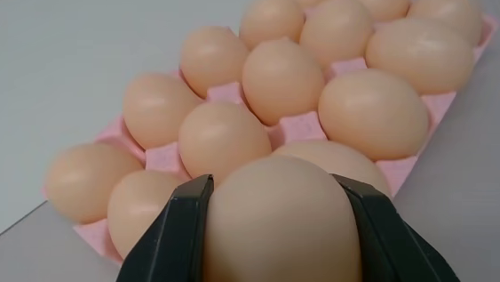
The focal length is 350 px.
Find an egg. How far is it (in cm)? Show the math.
Position in the image: (82, 176)
Endpoints: (60, 213), (112, 145)
Size in the image = √((112 - 60)² + (213 - 145)²) = 86 px
Actual size ≈ 3.9 cm
Depth = focal length × actual size / size in the image = 350 × 3.9 / 86 = 15.9 cm
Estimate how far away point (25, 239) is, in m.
0.186
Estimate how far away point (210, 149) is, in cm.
14.6
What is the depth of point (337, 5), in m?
0.191
